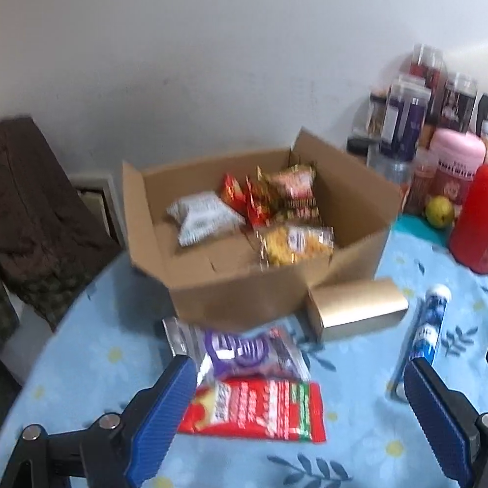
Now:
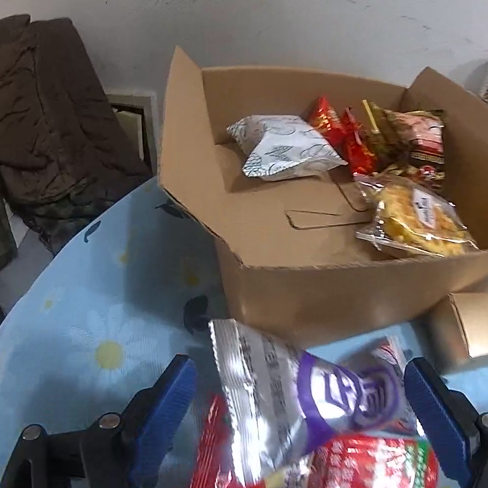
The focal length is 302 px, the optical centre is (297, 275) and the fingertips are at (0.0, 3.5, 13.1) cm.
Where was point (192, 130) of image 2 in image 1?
[142, 218]
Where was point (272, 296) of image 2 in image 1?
[191, 303]
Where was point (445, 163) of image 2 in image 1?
[317, 201]
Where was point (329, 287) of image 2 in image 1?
[223, 292]
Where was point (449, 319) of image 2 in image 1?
[312, 304]
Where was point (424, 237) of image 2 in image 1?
[291, 259]
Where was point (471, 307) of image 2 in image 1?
[327, 294]
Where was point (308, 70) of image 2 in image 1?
[215, 157]
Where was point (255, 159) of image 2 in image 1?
[184, 231]
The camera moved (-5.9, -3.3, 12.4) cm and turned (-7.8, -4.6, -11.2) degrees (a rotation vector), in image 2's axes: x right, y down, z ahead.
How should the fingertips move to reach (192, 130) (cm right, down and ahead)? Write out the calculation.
Same point in image 1: (142, 218)
Lens distortion: too large to triangulate
Depth by eye ~ 11.5 cm
Right of the camera ~ -4.6 cm
Down from the camera ~ -6.3 cm
From the fingertips = (right, down, depth) - fingertips = (-4.6, -6.3, 11.5) - (0.0, 3.5, 13.1) = (-4.6, -9.8, -1.6) cm
Between the fingers? no
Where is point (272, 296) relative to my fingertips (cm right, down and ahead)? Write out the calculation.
Same point in image 1: (191, 303)
Lens distortion: too large to triangulate
Depth by eye ~ 11.2 cm
Right of the camera = (x - centre x) * depth / focal length = (272 - 297) * 11.2 / 302 = -0.9 cm
Down from the camera = (y - centre y) * depth / focal length = (296 - 275) * 11.2 / 302 = 0.8 cm
From the fingertips = (right, down, depth) - fingertips = (-0.9, 0.8, 11.2) - (0.0, 3.5, 13.1) = (-0.9, -2.7, -1.9) cm
Between the fingers? no
